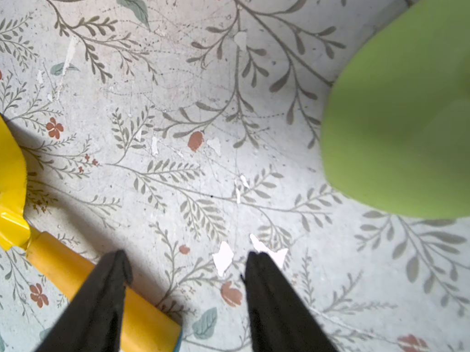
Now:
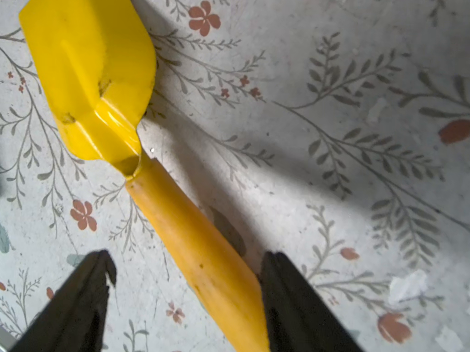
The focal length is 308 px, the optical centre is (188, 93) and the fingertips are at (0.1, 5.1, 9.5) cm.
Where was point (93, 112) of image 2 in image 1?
[0, 216]
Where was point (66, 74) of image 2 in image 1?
out of view
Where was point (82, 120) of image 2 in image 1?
out of view
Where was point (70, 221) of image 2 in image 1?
[32, 304]
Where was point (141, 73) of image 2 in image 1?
[18, 180]
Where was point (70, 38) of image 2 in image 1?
out of view
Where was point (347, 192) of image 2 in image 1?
[164, 206]
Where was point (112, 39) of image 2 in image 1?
out of view
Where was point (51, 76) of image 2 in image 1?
out of view
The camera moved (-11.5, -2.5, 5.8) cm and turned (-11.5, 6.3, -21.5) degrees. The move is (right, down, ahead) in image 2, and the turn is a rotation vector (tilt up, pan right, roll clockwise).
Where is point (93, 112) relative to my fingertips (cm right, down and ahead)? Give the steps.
Match in image 1: (0, 216)
Lens distortion: small
With the camera's turn undone = (0, 216) rotated by (11.5, -6.3, 21.5) degrees = (-64, 72)
Disparity in x = -64 - 93 = -157 px
Pixels from centre = -64 - 188 = -252 px
Depth = (focal length · move right - pixels from centre · move ahead) / disparity = (308 · (-11.5) - (-252) · 5.8) / (-157) = (-3542 - (-1461.6)) / (-157) = -2080.4 / (-157) = 13.3 cm
Right of the camera = (x - centre x) · depth / focal length = (93 - 188) · 13.3 / 308 = -4.1 cm
Down from the camera = (y - centre y) · depth / focal length = (112 - 93) · 13.3 / 308 = 0.8 cm
From the fingertips = (right, down, depth) - fingertips = (-4.1, 0.8, 13.3) - (0.1, 5.1, 9.5) = (-4.2, -4.3, 3.8) cm
Between the fingers? no
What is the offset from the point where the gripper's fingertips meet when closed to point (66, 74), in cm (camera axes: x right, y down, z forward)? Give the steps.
Match in image 1: out of view, so can't triangulate
Depth ≈ 13.5 cm
Right of the camera = (x - centre x) · depth / focal length = (66 - 188) · 13.5 / 308 = -5.3 cm
Down from the camera = (y - centre y) · depth / focal length = (74 - 93) · 13.5 / 308 = -0.8 cm
From the fingertips = (right, down, depth) - fingertips = (-5.3, -0.8, 13.5) - (0.1, 5.1, 9.5) = (-5.4, -5.9, 4.0) cm
Between the fingers? no
